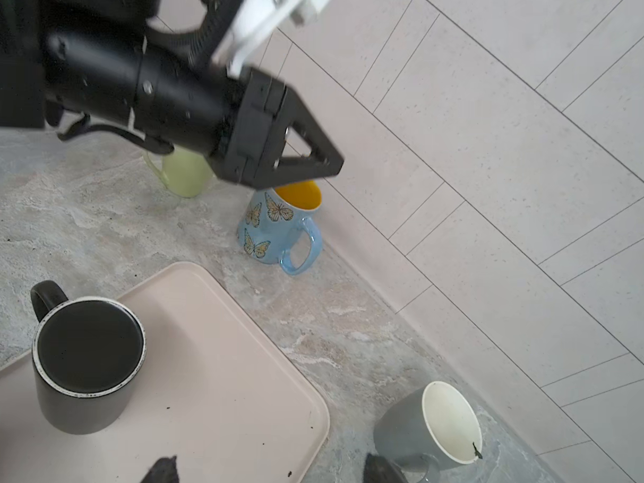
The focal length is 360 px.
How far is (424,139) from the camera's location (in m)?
0.537

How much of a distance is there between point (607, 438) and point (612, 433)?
0.44 inches

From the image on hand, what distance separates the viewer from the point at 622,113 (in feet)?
1.447

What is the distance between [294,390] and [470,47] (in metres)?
0.440

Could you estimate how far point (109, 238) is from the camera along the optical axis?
415 mm

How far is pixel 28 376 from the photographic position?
28.3cm

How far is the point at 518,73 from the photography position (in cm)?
46.8

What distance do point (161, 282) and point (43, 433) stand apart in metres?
0.188

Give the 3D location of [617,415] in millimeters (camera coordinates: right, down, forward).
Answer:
(407, 230, 549)

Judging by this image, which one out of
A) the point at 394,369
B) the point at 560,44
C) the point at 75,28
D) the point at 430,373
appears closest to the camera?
the point at 75,28

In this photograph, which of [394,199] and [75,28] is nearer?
[75,28]

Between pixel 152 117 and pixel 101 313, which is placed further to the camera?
pixel 101 313

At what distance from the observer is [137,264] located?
0.415 meters

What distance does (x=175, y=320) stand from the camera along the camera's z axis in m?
0.395

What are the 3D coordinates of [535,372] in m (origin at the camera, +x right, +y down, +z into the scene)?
(0.317, 0.189, 0.582)

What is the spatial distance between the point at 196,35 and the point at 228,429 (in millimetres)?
334

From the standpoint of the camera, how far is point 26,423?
0.865 feet

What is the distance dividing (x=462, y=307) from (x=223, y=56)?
1.667 ft

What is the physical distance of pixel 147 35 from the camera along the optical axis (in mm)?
201

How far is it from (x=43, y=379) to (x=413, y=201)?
0.505m

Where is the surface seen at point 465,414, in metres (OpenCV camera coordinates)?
(0.158, 0.185, 0.419)

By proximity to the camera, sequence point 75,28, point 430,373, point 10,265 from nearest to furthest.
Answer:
point 75,28
point 10,265
point 430,373

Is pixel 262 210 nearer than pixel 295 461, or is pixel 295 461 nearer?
pixel 295 461
